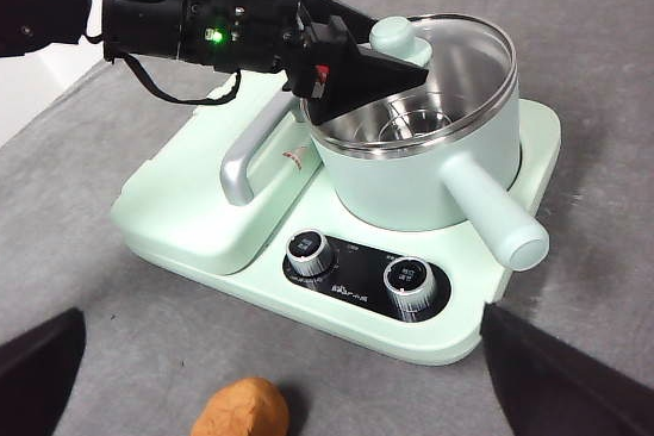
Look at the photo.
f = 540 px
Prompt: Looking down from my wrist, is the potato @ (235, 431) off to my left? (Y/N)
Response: Y

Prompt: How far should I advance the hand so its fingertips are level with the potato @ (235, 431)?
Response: ~176mm

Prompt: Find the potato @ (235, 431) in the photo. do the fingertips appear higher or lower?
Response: Higher

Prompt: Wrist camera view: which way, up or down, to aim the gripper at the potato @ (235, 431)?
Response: Down

